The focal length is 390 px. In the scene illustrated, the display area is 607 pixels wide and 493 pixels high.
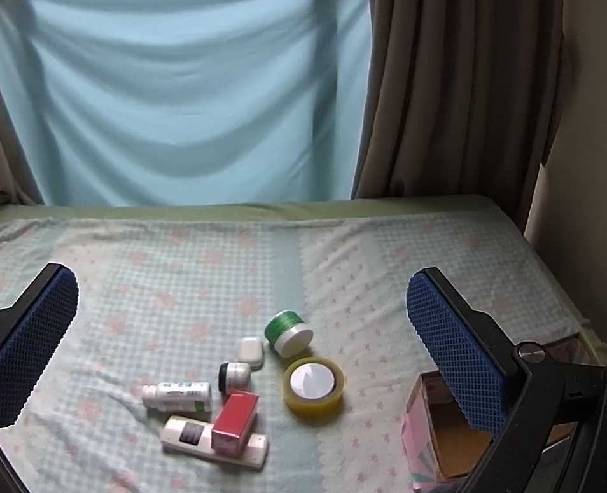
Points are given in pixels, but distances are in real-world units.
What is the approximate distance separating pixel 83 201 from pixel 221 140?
0.55 metres

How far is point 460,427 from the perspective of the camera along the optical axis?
546mm

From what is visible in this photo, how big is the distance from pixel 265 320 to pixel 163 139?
673 mm

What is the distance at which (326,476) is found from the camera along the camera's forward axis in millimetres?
503

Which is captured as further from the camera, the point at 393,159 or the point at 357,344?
the point at 393,159

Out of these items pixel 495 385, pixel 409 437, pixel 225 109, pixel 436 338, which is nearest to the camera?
pixel 495 385

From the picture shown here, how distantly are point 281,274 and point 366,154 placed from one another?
0.43m

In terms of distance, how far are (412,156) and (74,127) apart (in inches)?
40.21

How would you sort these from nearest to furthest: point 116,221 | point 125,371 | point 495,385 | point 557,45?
point 495,385, point 125,371, point 557,45, point 116,221

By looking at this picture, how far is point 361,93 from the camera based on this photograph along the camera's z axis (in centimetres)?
107.4

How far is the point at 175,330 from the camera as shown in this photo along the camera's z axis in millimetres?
710

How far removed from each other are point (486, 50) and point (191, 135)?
875 millimetres

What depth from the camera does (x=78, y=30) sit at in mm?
868

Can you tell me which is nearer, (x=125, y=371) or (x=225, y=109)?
(x=125, y=371)

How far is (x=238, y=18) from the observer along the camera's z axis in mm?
926

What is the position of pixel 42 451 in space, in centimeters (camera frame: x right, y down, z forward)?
(-39.0, 36.5, 46.8)

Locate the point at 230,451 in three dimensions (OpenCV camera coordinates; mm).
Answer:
(-91, 304, 508)

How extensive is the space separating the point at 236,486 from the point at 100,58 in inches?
43.67

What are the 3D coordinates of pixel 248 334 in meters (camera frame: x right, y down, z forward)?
(-0.097, 0.166, 0.715)

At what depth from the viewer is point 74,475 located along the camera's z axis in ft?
1.49

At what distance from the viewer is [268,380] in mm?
641

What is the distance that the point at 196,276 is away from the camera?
82.7 cm

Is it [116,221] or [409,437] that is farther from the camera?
[116,221]
